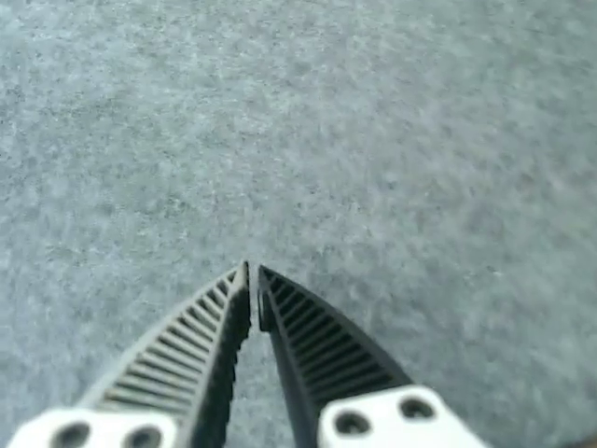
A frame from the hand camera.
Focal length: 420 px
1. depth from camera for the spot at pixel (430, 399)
0.075 meters
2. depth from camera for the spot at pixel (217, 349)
0.094 meters
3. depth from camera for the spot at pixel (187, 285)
0.179 meters
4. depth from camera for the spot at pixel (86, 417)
0.072 meters
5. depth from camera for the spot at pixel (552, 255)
0.182 meters
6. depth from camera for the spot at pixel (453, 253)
0.179 meters
